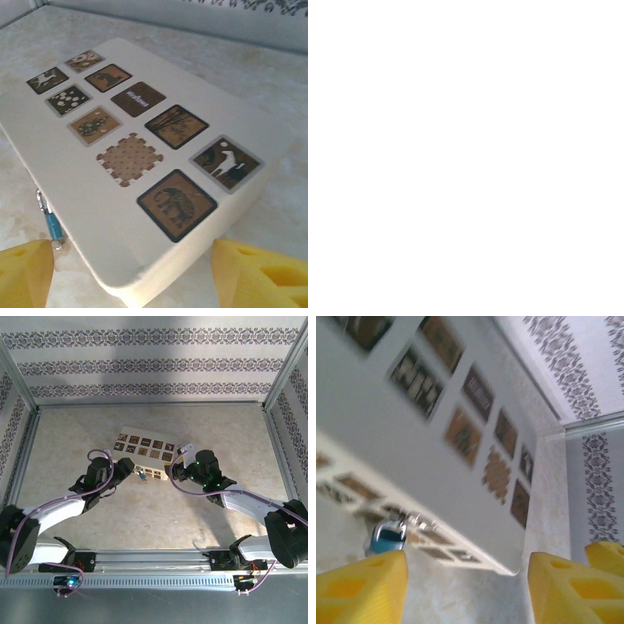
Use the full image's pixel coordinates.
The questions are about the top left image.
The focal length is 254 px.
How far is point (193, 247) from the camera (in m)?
0.173
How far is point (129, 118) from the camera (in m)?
0.220
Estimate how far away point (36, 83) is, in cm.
27.6
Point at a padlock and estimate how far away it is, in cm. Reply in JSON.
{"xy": [52, 225], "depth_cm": 23.8}
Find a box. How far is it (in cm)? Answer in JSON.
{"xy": [118, 212], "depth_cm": 16.6}
